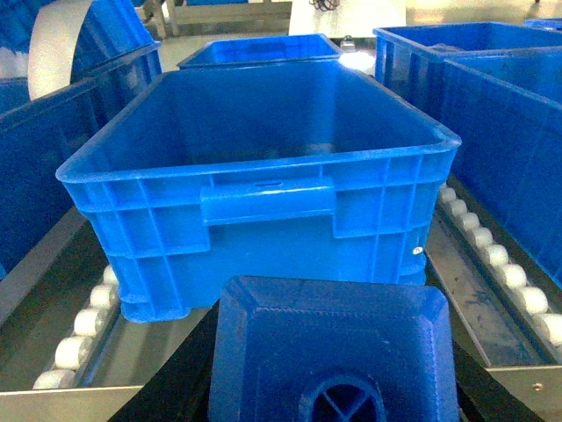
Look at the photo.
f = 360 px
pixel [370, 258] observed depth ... 0.332 metres.
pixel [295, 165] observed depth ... 0.263 metres.
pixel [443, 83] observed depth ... 0.603 metres.
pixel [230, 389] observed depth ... 0.061 metres.
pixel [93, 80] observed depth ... 0.599 metres.
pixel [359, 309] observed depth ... 0.063 metres.
